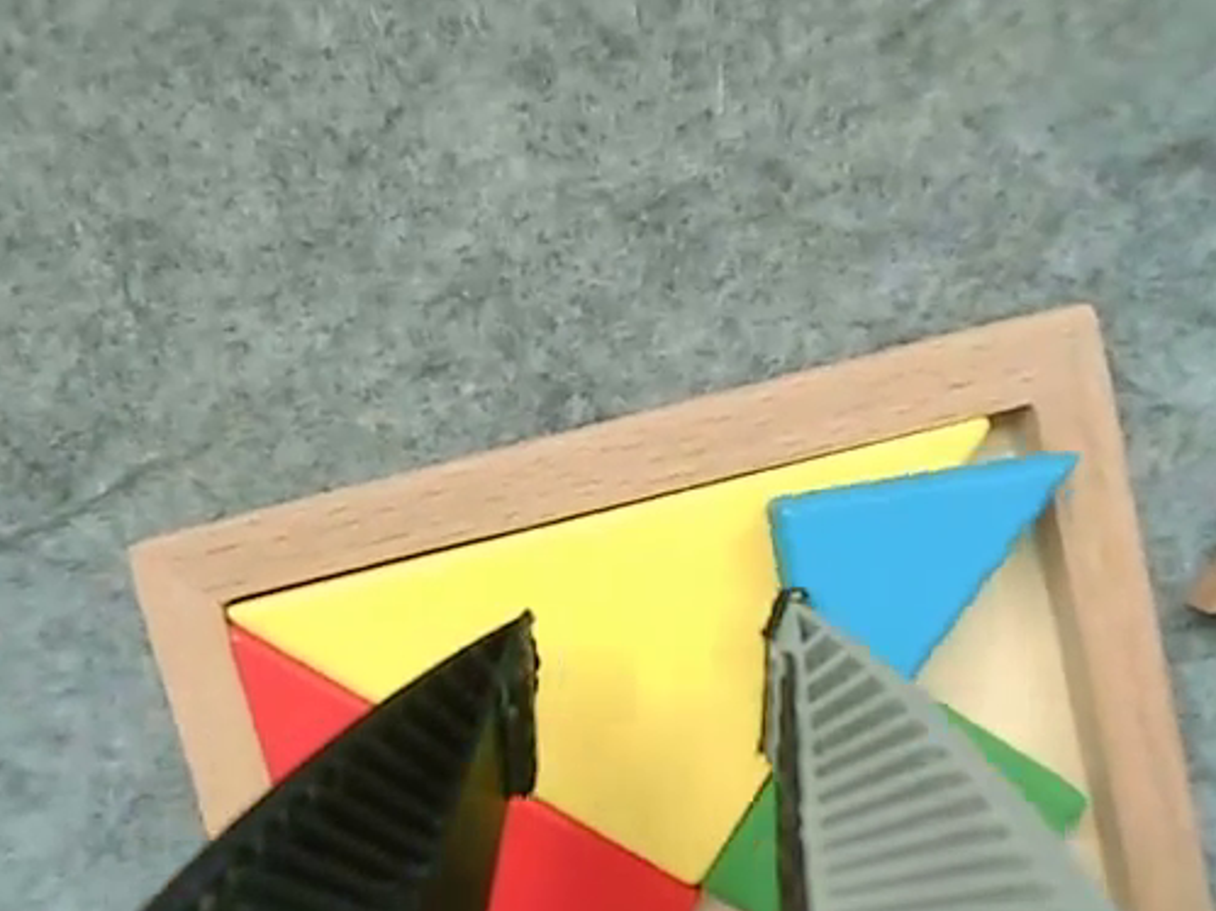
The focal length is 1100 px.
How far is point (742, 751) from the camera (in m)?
0.136
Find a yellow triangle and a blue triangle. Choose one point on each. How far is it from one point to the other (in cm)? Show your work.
Yellow triangle: at (649, 597), depth ≈ 13.5 cm
Blue triangle: at (893, 556), depth ≈ 12.8 cm
Offset in the image plane ≈ 2.8 cm
Depth offset = 13.5 − 12.8 = 0.7 cm
Distance = √(offset in the image plane² + depth offset²) = √(2.8² + 0.7²) = 2.9 cm
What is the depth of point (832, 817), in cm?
9.2
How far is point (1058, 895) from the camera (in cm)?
8.1
